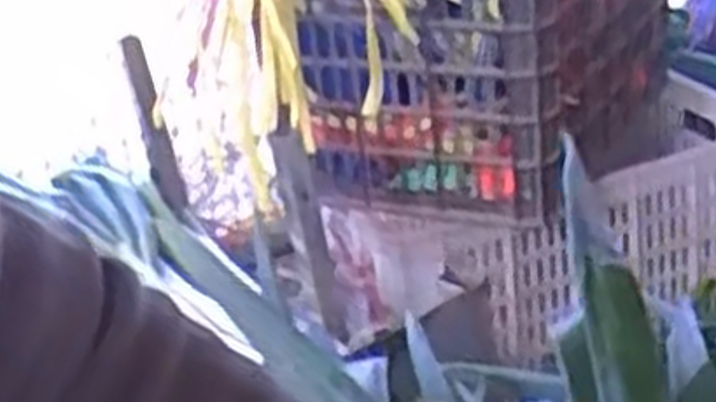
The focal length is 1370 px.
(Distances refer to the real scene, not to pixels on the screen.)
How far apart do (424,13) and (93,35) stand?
2.317ft

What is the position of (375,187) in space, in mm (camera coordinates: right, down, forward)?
(19, -13, 1429)

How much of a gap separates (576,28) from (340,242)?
1.105 ft

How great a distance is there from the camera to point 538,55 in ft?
4.27

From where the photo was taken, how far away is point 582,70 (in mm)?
1446

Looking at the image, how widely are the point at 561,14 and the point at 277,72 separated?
0.29 m

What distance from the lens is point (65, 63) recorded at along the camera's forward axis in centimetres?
190.1

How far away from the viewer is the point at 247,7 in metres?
1.36

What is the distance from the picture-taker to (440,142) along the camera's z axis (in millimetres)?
1365

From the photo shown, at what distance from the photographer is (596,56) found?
57.09 inches

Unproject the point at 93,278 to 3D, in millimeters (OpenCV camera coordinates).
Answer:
(-68, 20, 362)

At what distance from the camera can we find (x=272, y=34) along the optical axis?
1.36 meters

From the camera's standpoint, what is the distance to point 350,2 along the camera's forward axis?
4.373ft

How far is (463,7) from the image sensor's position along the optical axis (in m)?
1.31

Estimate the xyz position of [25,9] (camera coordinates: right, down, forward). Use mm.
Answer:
(-445, -257, 1908)
